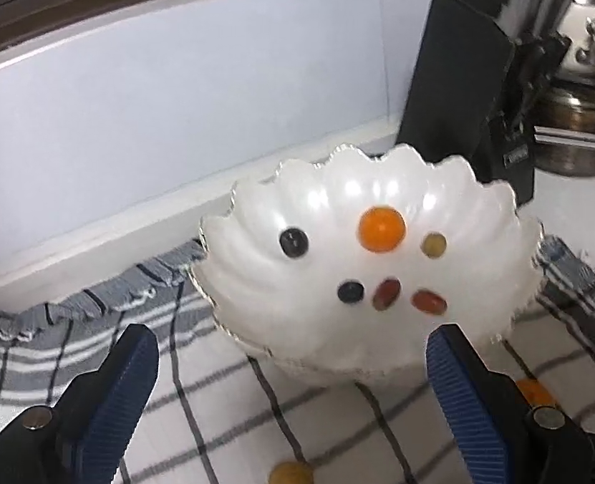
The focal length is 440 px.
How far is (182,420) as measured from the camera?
30.4 centimetres

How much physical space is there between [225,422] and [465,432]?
0.246 m

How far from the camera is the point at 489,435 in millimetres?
75

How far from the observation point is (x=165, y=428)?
0.298 m

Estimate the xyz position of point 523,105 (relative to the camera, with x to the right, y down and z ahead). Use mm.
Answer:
(215, -126, 363)

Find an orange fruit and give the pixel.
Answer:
(534, 391)

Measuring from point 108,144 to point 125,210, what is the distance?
7.7 cm

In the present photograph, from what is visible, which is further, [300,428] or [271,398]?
[271,398]

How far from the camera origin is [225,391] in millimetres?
322

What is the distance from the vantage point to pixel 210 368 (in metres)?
0.341

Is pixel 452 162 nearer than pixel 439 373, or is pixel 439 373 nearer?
pixel 439 373

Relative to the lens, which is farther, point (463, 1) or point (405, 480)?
point (463, 1)

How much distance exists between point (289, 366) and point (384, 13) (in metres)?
0.417

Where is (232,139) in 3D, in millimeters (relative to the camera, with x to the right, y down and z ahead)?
(-70, -110, 461)

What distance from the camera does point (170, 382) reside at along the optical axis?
0.333 meters

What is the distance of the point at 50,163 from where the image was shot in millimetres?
375

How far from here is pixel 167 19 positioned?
0.362 meters

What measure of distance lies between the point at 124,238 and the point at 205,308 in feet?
0.407
